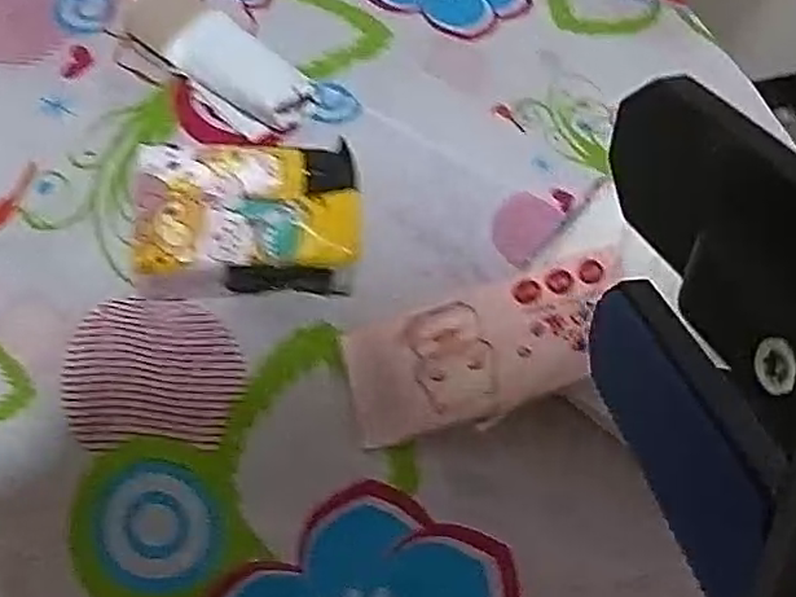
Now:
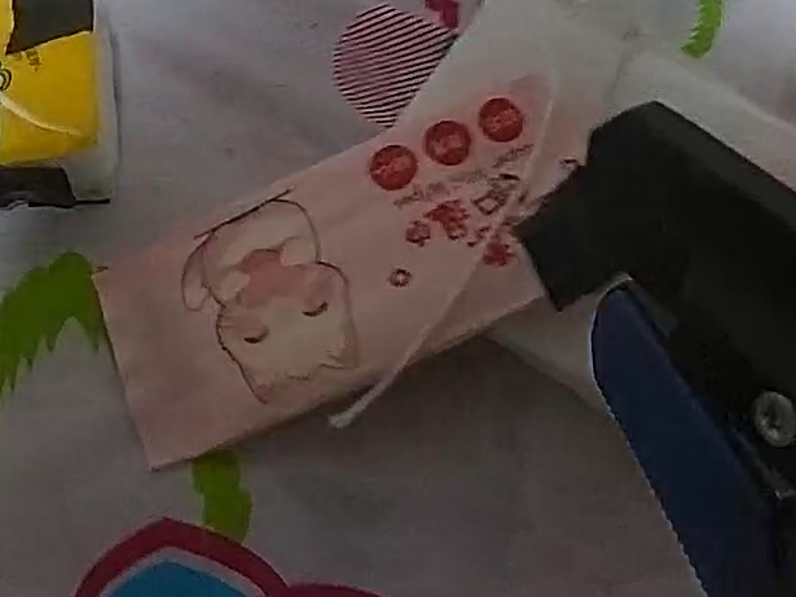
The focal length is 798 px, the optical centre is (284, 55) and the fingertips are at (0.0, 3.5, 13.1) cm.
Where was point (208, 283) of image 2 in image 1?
[413, 345]
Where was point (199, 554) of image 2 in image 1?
[386, 501]
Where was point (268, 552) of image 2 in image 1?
[427, 503]
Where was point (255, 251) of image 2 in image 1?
[443, 330]
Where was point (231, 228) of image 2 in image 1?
[429, 316]
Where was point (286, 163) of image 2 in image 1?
[462, 284]
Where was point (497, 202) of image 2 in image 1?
[583, 317]
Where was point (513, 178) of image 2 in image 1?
[593, 304]
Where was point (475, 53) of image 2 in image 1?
[580, 230]
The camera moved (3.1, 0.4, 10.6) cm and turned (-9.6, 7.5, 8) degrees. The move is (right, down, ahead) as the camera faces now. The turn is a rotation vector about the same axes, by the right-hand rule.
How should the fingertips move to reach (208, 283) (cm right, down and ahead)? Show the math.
Match in image 1: (413, 345)
Lens distortion: too large to triangulate
Depth by eye ≈ 13.6 cm
Right of the camera = (x − centre x) × depth / focal length = (208 − 284) × 13.6 / 798 = -1.3 cm
Down from the camera = (y − centre y) × depth / focal length = (283 − 55) × 13.6 / 798 = 3.9 cm
Offset = (right, down, depth) − fingertips = (-1.3, 3.9, 13.6) − (0.0, 3.5, 13.1) = (-1.3, 0.4, 0.5) cm
Would closing now pinch that exact spot? yes
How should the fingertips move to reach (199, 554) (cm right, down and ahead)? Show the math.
Match in image 1: (386, 501)
Lens distortion: large, but it mostly cancels out here
With the camera's turn undone = (386, 501) rotated by (9.6, -7.5, -8) degrees = (325, 326)
Shift in y = 326 − 554 = -228 px
Pixels from centre = 326 − 55 = 271 px
Depth = (focal length × move down − pixels from centre × move ahead) / shift = (798 × 0.4 − 271 × 10.6) / (-228) = (319.2 − 2872.6) / (-228) = -2553.4 / (-228) = 11.2 cm
Right of the camera ≈ -1.4 cm
Down from the camera ≈ 8.2 cm
Offset = (right, down, depth) − fingertips = (-1.4, 8.2, 11.2) − (0.0, 3.5, 13.1) = (-1.4, 4.7, -1.9) cm
Would closing now pinch that exact spot? no
